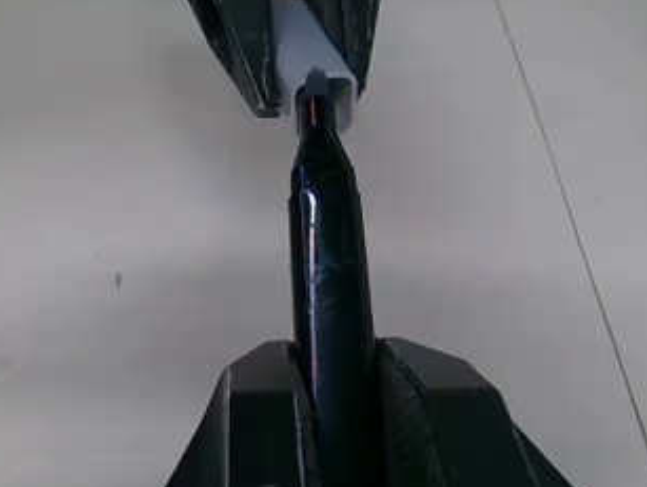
Which one is closer to the lens, the spot at pixel (283, 424) or the thin black marker at (327, 258), in this image? Answer: the spot at pixel (283, 424)
Please compare the spot at pixel (336, 310) and the spot at pixel (527, 13) and say which is nearer to the camera. Answer: the spot at pixel (336, 310)
By what amount is the spot at pixel (536, 32) deeper than the spot at pixel (329, 378)? Answer: 25.5 centimetres
